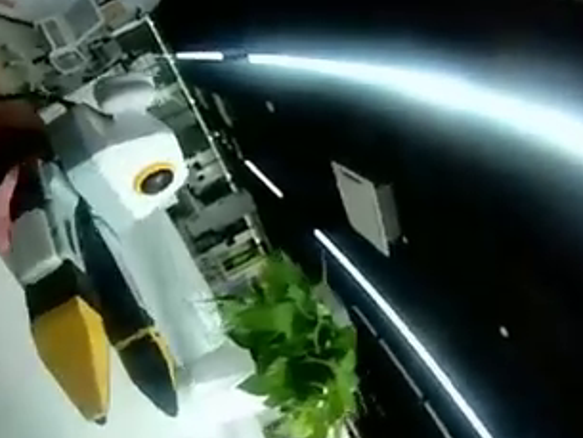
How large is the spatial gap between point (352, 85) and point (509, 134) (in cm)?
160.6

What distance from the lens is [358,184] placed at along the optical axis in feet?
12.949

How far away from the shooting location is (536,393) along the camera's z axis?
2605 millimetres

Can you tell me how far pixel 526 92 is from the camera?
1776mm

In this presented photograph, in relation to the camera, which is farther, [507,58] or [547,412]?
[547,412]

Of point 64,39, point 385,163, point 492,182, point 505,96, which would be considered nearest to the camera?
point 505,96

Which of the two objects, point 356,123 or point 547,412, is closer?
point 547,412

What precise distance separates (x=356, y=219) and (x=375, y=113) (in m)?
1.347

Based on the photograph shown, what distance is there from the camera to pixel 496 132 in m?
2.232

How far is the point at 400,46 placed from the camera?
2.653m

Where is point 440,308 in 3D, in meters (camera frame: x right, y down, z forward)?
(1.465, 0.793, 3.681)

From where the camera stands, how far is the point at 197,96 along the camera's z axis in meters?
6.111

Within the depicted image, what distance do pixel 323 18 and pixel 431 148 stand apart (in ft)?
4.719

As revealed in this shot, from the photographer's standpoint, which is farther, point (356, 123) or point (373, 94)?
point (356, 123)

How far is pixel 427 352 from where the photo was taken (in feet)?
12.813

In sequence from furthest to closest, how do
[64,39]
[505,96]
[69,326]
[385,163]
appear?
[385,163] > [64,39] > [505,96] > [69,326]

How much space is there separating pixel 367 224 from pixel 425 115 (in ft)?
5.283

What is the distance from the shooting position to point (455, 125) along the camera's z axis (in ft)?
8.346

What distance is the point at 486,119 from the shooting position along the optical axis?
7.396ft

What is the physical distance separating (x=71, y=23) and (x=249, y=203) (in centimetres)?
366.3

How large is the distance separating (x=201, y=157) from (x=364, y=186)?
9.646ft

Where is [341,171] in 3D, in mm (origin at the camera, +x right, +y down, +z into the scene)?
(515, -496, 4136)

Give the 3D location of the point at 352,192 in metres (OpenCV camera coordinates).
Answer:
(0.631, -0.285, 4.154)
